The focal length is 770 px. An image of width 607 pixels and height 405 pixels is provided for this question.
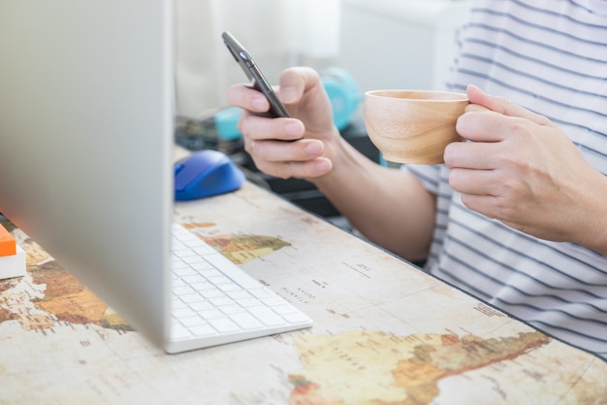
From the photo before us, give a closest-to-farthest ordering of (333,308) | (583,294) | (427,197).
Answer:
(333,308)
(583,294)
(427,197)

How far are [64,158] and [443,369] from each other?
337 mm

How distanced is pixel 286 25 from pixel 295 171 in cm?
97

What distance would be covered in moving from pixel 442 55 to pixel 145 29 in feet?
3.86

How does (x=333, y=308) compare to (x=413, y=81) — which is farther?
(x=413, y=81)

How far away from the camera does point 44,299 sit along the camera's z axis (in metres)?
0.70

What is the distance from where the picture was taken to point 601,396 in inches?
22.3

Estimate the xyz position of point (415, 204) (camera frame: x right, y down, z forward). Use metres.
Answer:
(0.17, 0.00, 1.17)

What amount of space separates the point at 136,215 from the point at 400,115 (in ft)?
1.00

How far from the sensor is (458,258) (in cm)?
108

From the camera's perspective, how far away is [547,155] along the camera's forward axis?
0.73 meters

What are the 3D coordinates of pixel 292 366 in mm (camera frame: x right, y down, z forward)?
(-9, 126, 587)

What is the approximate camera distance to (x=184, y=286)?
713mm

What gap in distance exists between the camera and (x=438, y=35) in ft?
5.16

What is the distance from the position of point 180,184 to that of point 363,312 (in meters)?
0.42

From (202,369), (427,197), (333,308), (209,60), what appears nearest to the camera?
(202,369)

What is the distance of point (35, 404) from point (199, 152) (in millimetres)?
611

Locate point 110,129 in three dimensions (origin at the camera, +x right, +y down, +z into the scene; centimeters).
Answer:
(-13, -5, 53)

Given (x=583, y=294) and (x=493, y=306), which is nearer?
(x=493, y=306)

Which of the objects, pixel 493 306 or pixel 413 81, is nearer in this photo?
pixel 493 306

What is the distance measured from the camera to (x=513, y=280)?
3.25ft

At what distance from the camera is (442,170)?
1142 mm

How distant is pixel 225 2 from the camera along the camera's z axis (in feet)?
6.01
